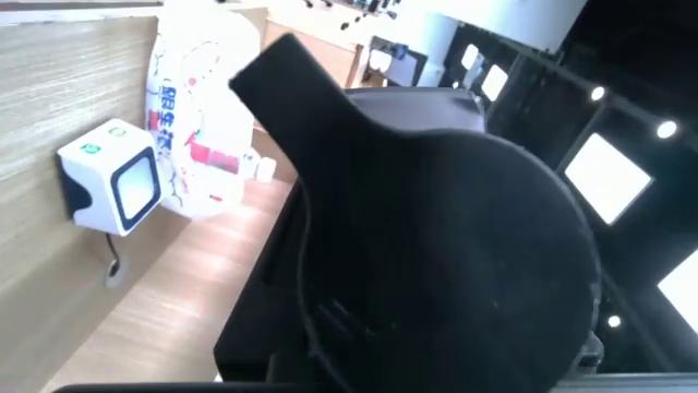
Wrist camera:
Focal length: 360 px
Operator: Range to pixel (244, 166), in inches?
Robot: 22.1
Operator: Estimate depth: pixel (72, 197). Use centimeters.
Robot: 40.7
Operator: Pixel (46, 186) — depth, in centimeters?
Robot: 37.9
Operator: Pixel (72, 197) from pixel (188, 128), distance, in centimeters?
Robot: 16.5
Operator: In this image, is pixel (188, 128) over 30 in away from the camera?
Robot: No.
